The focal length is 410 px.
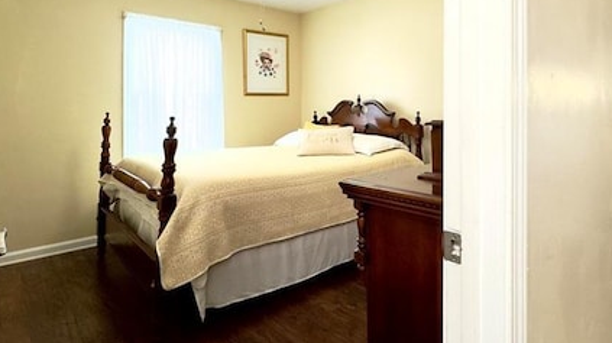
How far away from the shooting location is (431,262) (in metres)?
1.11

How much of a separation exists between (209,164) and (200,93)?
172 centimetres

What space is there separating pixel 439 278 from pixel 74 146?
379 cm

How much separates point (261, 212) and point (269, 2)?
3084 millimetres

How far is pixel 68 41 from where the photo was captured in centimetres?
388

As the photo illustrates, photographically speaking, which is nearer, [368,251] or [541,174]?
[541,174]

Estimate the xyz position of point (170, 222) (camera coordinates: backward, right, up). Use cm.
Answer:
(-232, -71, -27)

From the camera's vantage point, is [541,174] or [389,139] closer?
[541,174]

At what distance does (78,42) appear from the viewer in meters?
3.92

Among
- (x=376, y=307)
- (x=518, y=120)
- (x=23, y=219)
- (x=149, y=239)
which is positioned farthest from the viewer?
(x=23, y=219)

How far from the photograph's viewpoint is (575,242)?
945mm

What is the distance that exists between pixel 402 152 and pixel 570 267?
285 centimetres

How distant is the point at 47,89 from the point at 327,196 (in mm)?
2631

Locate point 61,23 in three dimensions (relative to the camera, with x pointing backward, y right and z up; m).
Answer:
(-3.84, -2.05, 1.25)

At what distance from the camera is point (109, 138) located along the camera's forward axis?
387 centimetres

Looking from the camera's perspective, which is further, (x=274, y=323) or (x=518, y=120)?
(x=274, y=323)

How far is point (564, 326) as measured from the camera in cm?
91

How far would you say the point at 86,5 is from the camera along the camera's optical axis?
3937mm

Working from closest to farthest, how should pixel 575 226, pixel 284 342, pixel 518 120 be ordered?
pixel 518 120, pixel 575 226, pixel 284 342

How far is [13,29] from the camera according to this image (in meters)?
3.64

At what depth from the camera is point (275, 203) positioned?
2.66 meters

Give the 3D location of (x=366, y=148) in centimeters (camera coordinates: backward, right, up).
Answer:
(-369, 56, 21)

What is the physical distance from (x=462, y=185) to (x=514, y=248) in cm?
15
